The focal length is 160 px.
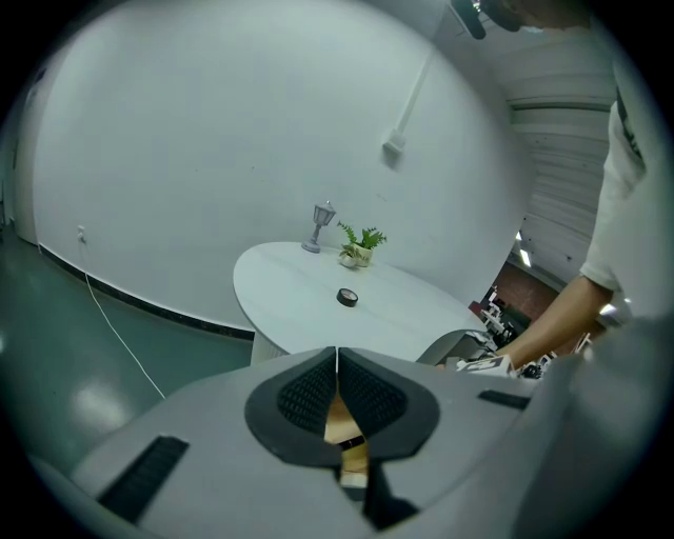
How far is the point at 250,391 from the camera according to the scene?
0.049m

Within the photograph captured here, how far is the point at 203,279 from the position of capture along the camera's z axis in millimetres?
685

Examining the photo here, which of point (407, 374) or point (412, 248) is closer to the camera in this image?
point (407, 374)

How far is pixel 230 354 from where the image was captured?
80.5 cm

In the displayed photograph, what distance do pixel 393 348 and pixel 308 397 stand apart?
0.838ft

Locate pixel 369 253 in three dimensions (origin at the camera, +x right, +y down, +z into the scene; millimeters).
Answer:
(130, -68, 659)

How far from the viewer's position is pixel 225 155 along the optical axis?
49.1cm

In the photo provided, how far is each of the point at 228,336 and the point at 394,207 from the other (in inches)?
50.36

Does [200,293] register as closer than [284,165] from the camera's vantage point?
No

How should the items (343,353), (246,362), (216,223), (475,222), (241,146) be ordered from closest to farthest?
1. (343,353)
2. (241,146)
3. (216,223)
4. (246,362)
5. (475,222)

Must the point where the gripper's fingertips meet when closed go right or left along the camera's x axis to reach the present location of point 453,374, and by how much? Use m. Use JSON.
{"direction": "right", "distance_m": 0.047}

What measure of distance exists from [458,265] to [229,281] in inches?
62.94

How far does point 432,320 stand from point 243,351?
106.3 centimetres

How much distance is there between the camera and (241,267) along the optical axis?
313 mm

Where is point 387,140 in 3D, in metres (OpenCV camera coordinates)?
(0.220, -0.584, 0.587)

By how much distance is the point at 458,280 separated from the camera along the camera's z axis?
3.967 feet

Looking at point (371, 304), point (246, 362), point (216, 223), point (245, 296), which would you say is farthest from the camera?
point (246, 362)

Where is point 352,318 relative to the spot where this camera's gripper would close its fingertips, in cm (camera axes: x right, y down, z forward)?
(2.1, 4.8, 20.8)

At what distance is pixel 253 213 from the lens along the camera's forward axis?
626mm

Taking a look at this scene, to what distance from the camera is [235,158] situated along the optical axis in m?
0.508

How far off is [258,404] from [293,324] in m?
0.206

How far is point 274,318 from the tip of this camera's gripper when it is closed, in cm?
16.6

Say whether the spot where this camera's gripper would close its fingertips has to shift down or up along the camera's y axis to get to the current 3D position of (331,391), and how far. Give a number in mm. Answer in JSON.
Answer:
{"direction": "down", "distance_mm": 27}

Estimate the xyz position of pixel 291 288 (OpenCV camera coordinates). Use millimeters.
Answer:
(-99, 41, 326)

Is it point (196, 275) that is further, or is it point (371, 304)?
point (196, 275)

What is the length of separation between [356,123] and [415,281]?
0.850m

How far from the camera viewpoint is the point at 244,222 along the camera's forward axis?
2.074 feet
